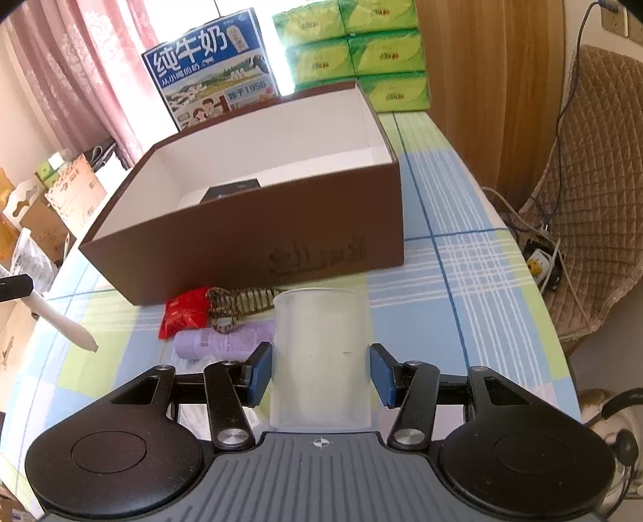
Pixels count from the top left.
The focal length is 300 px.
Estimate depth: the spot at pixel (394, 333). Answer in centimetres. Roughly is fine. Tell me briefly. 25cm from the camera.
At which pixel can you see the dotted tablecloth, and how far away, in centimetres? The camera can't see the dotted tablecloth from here.
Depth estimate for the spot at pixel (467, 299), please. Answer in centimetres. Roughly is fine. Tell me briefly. Looks like 26cm.
